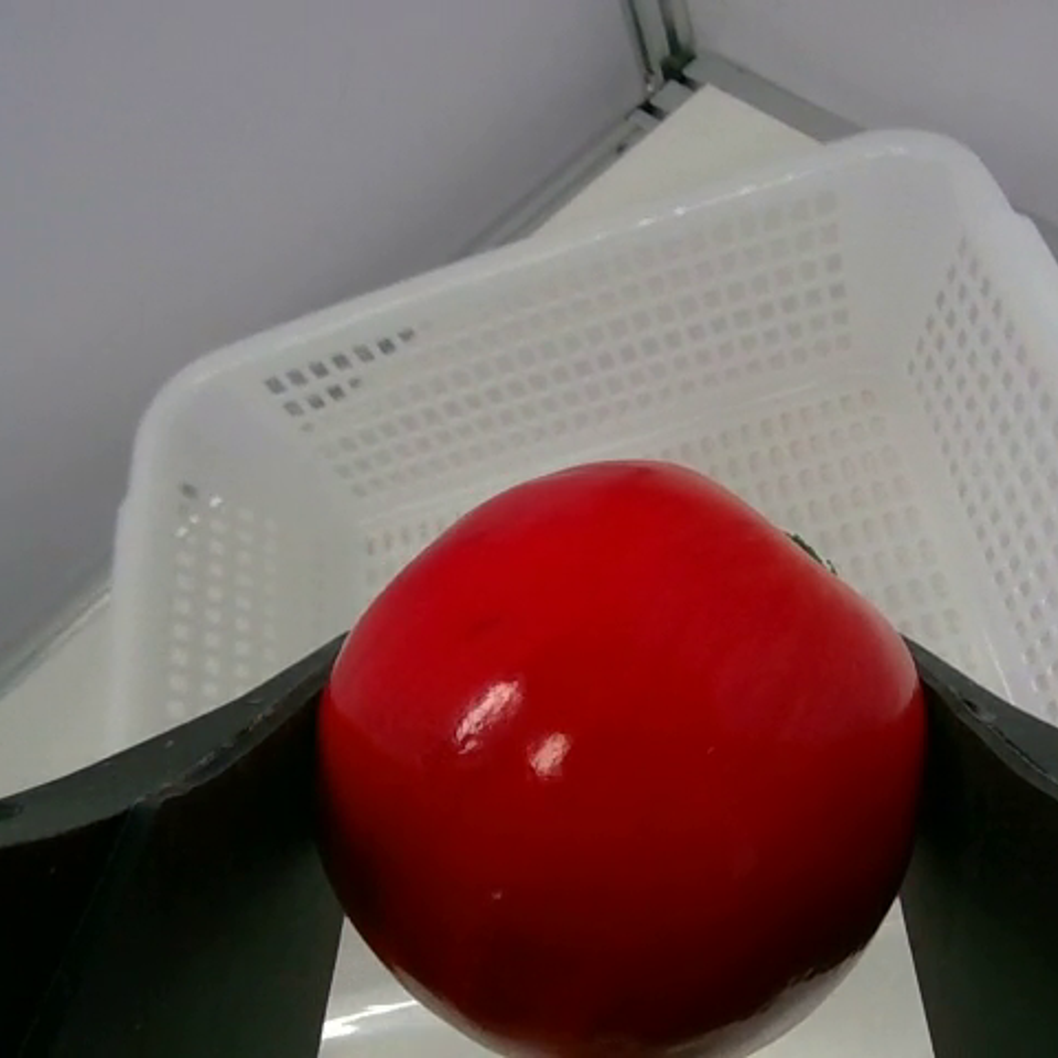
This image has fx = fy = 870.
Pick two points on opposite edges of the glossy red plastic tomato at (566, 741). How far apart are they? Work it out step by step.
Physical size ≈ 6.9 cm
Endpoints: (375, 602), (858, 953)
Size in pixels = √((858 − 375)² + (953 − 602)²) = 597 px
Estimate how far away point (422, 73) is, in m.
0.464
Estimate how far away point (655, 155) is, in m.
0.497
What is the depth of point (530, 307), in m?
0.354
